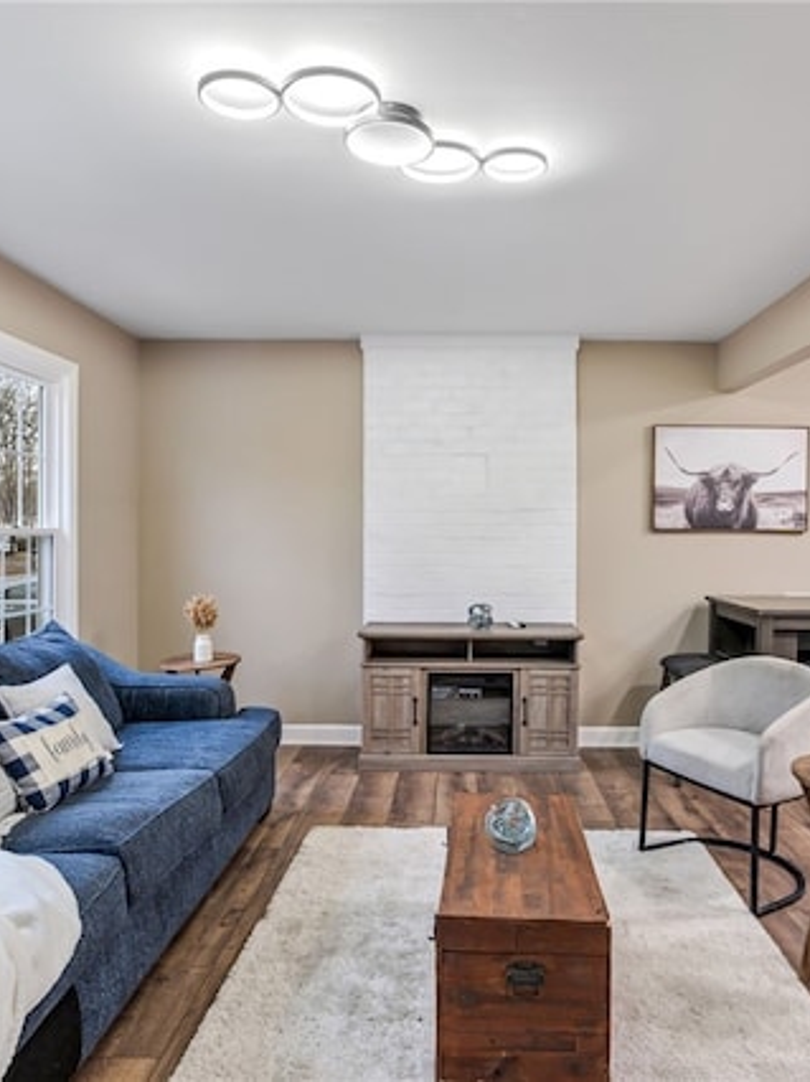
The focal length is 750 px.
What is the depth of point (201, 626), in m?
4.074
